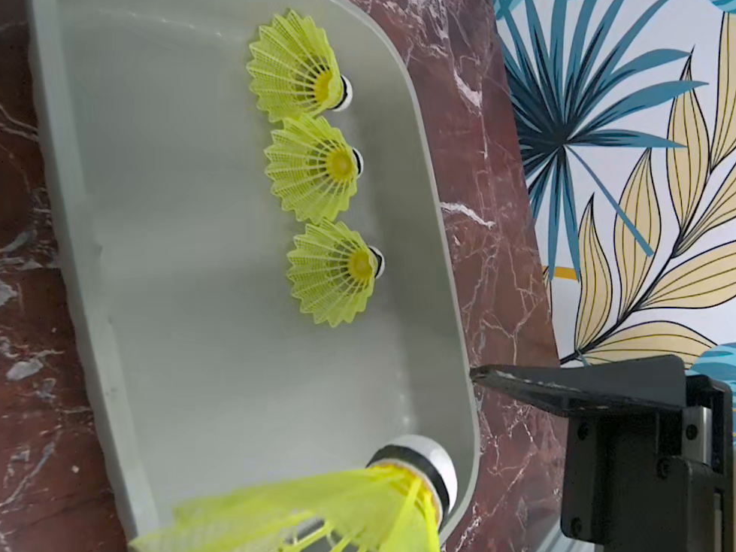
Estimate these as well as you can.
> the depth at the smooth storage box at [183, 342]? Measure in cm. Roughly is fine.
29 centimetres.
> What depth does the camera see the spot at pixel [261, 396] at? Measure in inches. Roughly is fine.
13 inches.
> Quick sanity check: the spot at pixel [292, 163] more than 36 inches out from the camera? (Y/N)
N.
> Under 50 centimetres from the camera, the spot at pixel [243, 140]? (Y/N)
Y.
